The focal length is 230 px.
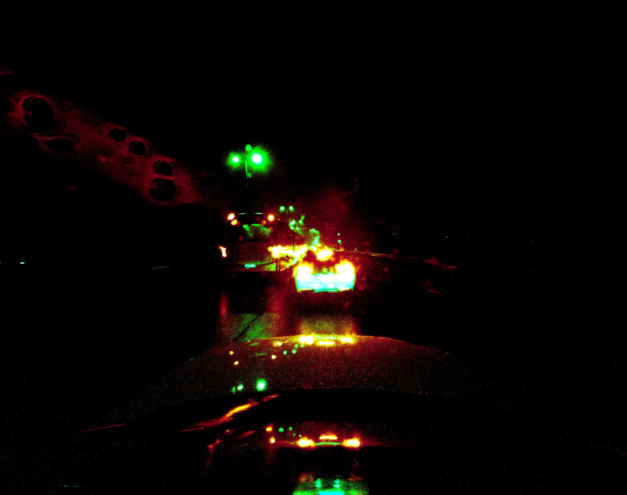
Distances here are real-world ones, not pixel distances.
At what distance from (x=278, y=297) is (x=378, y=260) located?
17.2 metres

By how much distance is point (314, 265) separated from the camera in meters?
6.39

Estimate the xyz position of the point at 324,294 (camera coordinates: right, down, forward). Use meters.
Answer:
(0.19, 1.40, 6.82)

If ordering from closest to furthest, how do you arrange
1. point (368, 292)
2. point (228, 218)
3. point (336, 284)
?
point (336, 284) < point (368, 292) < point (228, 218)

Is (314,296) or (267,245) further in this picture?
(267,245)

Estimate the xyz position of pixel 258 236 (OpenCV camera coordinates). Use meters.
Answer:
(-2.68, -0.41, 10.64)

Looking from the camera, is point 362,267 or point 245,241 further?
point 362,267

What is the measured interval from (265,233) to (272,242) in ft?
1.65

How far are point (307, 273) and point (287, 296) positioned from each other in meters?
1.43

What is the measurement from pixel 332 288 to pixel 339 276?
37 cm

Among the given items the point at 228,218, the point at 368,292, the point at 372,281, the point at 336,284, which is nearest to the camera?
the point at 336,284

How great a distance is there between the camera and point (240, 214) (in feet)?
35.5

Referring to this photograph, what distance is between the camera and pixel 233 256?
1062 centimetres

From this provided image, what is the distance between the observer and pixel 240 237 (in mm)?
10635

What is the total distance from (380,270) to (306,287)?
31.6 feet

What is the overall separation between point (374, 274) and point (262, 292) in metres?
5.78

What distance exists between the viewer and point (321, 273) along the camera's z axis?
6327 millimetres

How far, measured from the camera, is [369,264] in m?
19.4

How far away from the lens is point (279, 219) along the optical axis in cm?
1181

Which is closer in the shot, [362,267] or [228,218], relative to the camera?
[228,218]

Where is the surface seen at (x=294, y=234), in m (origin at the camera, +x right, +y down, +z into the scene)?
(-1.86, -0.89, 18.73)

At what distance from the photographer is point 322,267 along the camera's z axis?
20.8 feet

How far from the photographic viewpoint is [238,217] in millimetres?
10623
